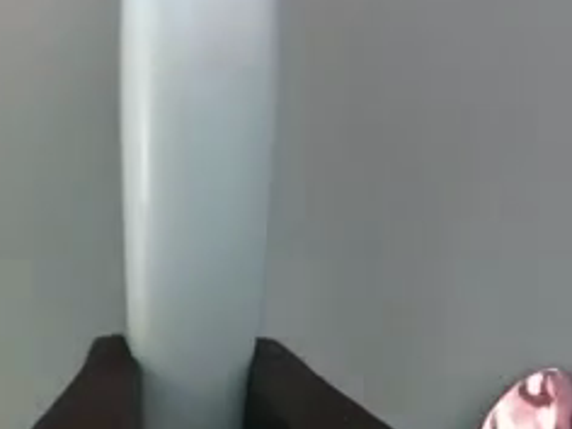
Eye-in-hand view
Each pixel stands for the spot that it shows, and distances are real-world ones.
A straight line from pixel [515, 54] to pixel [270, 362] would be 87mm long.
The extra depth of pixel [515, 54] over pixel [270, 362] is 59mm.
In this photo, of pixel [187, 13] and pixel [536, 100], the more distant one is pixel [536, 100].
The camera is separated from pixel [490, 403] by 162mm.
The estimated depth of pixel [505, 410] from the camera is 161mm.
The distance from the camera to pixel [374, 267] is 150mm.
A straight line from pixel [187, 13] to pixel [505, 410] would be 108mm long.
